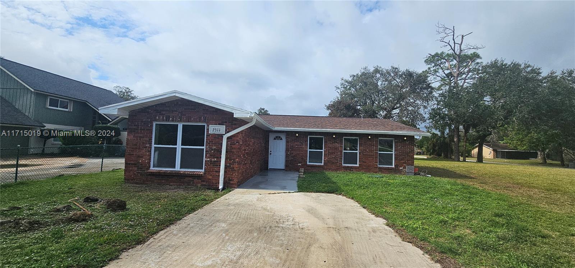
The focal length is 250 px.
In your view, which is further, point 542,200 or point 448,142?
point 448,142

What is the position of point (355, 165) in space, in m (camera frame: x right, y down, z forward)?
(3.43, 1.59, 12.75)

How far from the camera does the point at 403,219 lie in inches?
202

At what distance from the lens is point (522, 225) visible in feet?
16.5

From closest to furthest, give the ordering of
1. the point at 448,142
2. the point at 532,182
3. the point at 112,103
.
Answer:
the point at 532,182
the point at 112,103
the point at 448,142

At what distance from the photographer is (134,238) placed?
371 centimetres

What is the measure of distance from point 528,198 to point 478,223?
480cm

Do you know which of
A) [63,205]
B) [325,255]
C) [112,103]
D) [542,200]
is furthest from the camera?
[112,103]

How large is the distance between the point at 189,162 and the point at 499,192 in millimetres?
10790

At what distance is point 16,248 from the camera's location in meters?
3.26

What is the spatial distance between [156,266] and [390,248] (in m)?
3.19

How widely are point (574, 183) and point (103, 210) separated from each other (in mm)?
17886

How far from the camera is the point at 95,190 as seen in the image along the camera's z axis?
22.4 ft

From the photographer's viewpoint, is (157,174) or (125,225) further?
(157,174)

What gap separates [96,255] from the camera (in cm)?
311

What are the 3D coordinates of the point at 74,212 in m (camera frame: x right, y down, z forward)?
(-4.03, 1.48, 4.75)

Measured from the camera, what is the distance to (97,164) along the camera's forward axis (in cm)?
1323

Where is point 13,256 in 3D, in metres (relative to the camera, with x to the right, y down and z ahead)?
(-3.29, 1.47, 3.03)

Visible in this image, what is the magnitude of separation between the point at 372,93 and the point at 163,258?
34764 mm

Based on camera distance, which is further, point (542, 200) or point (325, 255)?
point (542, 200)

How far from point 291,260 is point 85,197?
220 inches

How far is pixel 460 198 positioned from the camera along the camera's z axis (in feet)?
24.0

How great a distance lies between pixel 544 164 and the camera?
27.2 meters
